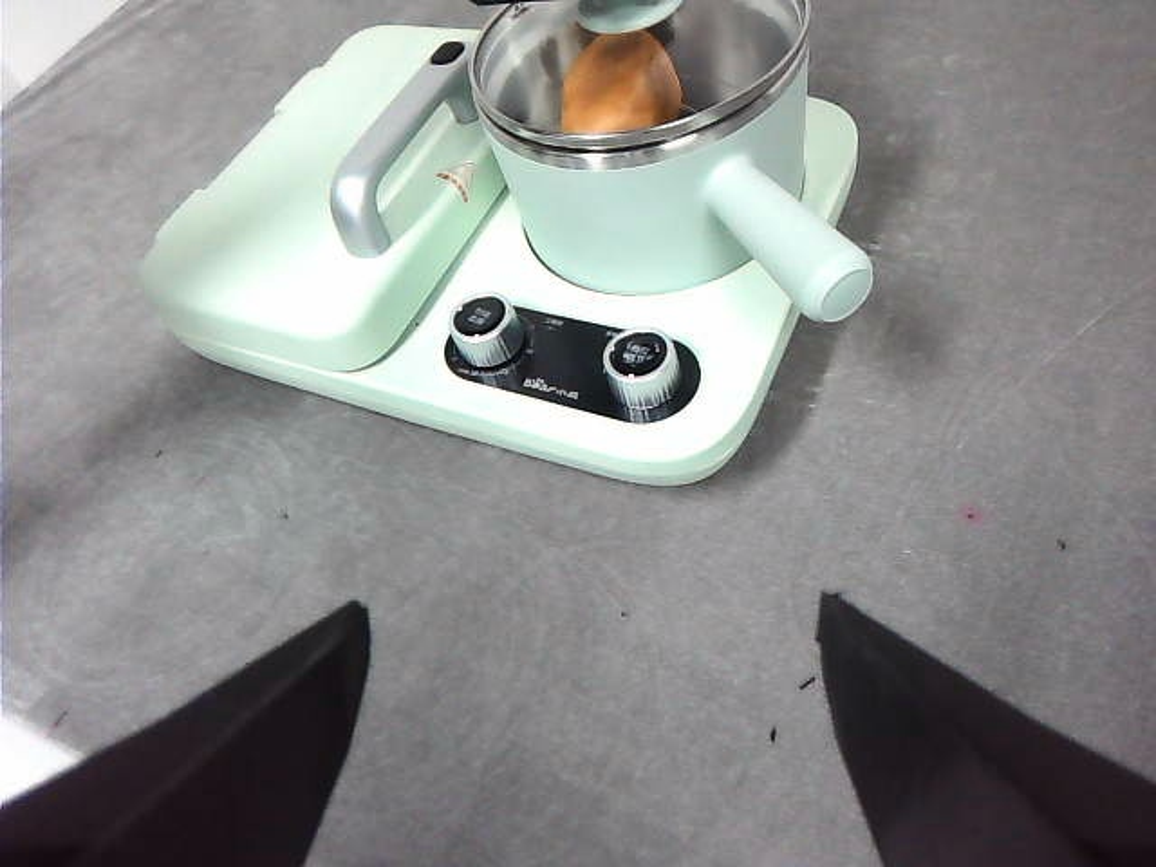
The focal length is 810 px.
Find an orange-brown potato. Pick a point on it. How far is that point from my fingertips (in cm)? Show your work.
Where the fingertips would meet: pixel (599, 626), depth ≈ 12.3 cm
Orange-brown potato: pixel (624, 85), depth ≈ 37.0 cm
Forward = object depth − fingertip depth = 37.0 − 12.3 = 24.7 cm
Right of the fingertips ≈ 1.3 cm
Down from the fingertips ≈ -18.6 cm
Distance = √(forward² + right² + down²) = √(24.7² + 1.3² + (-18.6)²) = 30.9 cm
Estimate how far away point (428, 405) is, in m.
0.402
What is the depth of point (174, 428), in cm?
50.2
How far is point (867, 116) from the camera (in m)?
0.531
